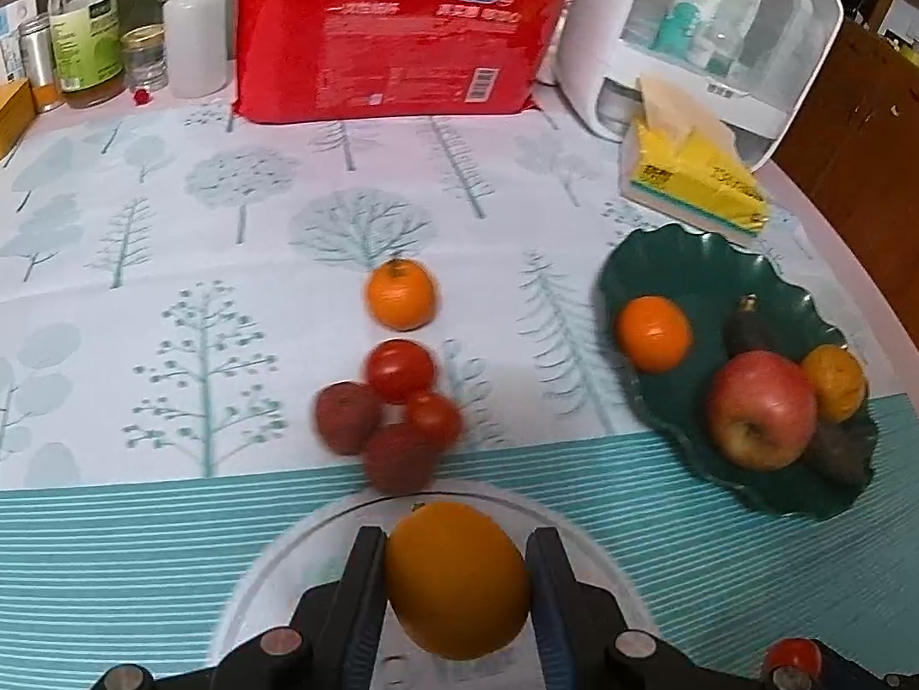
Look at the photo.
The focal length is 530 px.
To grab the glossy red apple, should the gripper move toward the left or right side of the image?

right

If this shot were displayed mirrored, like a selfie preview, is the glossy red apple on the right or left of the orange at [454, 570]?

left

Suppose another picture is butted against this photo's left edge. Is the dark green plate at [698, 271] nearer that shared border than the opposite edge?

no

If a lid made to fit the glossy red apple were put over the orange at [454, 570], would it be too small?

no

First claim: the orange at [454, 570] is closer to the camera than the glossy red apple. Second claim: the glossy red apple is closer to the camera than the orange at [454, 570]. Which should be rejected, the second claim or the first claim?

the second claim

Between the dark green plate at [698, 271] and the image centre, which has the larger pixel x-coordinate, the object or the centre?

the object

